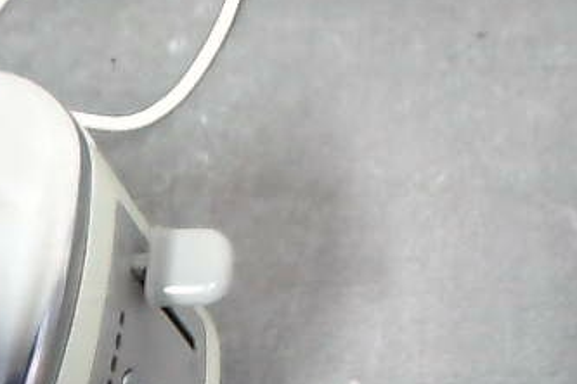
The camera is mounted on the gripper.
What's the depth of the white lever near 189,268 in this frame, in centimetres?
Around 26.2 cm.
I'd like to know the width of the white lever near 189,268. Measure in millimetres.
Around 29 mm.
